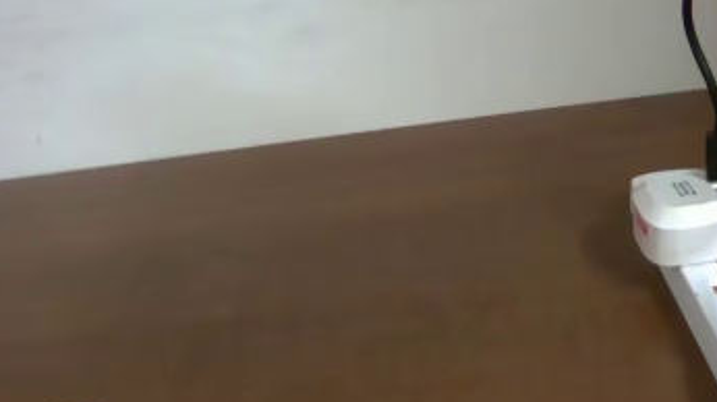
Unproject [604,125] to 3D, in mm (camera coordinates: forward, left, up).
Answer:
(556, -211, 65)

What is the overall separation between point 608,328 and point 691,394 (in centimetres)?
5.8

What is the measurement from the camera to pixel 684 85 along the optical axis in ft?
1.91

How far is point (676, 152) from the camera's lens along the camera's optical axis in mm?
491

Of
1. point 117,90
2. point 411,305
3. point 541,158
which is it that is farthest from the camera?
point 117,90

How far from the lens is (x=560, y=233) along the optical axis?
1.411ft

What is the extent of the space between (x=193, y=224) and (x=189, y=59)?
16.2cm

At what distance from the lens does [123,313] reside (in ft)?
1.46

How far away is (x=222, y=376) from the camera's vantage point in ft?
1.22

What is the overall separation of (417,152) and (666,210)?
26.6cm

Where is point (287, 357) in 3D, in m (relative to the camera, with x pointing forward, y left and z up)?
(0.376, 0.038, -0.086)

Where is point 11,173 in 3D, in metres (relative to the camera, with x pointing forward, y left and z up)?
(0.675, 0.326, 0.026)

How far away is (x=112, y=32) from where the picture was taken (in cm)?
59.8

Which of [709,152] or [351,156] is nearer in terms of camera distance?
[709,152]

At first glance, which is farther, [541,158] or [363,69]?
[363,69]

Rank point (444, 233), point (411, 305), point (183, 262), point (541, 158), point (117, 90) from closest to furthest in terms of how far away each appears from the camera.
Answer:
1. point (411, 305)
2. point (444, 233)
3. point (183, 262)
4. point (541, 158)
5. point (117, 90)

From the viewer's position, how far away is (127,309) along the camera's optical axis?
1.469 feet

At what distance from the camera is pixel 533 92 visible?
596mm

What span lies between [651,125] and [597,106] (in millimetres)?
60

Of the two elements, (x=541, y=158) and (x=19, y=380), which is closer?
(x=19, y=380)

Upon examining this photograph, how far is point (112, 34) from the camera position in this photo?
599 millimetres

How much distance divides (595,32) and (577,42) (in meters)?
0.02

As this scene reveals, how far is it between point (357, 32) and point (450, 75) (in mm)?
90
